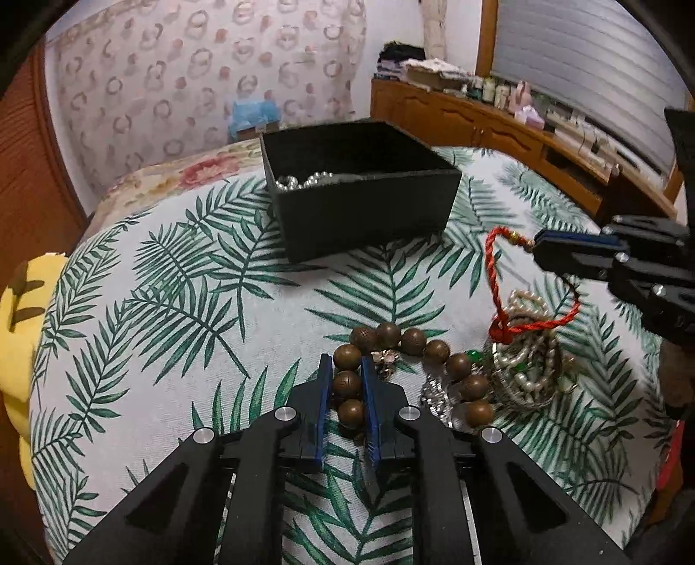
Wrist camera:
Camera distance of point (x=570, y=294)?
[1] 24 cm [2] 17 cm
[2]
Camera distance of the leaf-print bedspread at (x=174, y=283)?
[1] 17 cm [2] 34 cm
[1]
Camera distance of point (x=237, y=84)?
[1] 46 cm [2] 65 cm [3] 132 cm [4] 93 cm
[3]
Camera distance of point (x=195, y=379)?
[1] 13 cm [2] 19 cm
[1]
Camera distance of point (x=385, y=392)?
[1] 9 cm [2] 4 cm
[1]
Camera distance of point (x=182, y=128)?
[1] 561 cm [2] 274 cm [3] 65 cm [4] 134 cm
[4]
Tell me the distance from the viewpoint to point (x=246, y=211).
[1] 9 cm [2] 22 cm [3] 14 cm [4] 6 cm
[2]
